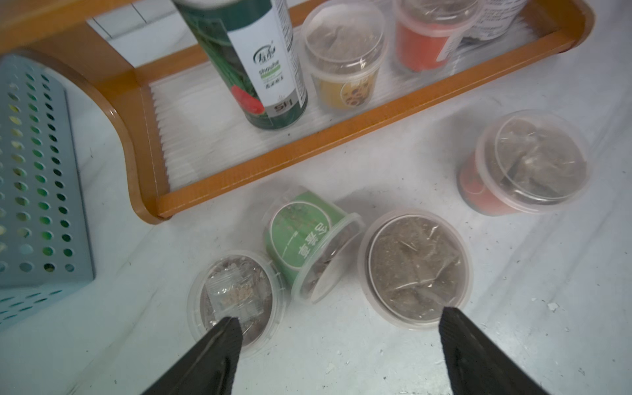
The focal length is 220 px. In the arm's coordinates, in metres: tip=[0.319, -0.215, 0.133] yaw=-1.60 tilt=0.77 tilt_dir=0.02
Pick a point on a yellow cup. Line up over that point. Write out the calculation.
Yellow cup: at (343, 61)
Going straight down, the gripper lands at: (329, 294)
Offset right in the picture: about 0.015 m
Offset up in the picture: about 0.172 m
Picture right, in the arm's axes = (cos(yaw), sin(yaw)) = (cos(-1.60), sin(-1.60)) = (-0.029, -1.000)
Picture up, in the arm's axes = (-sin(yaw), cos(yaw)) = (1.000, -0.029)
Move = offset right * picture right + offset up * picture up = 0.015 * (-0.029, -1.000) + 0.172 * (1.000, -0.029) = (0.172, -0.020) m
New position = tip + move = (0.319, -0.215) + (0.172, -0.020) = (0.491, -0.235) m
Length of the move = sqrt(0.172^2 + (-0.020)^2) = 0.173 m
Lined up before the move (within 0.02 m)? 0.173 >= 0.02, so no
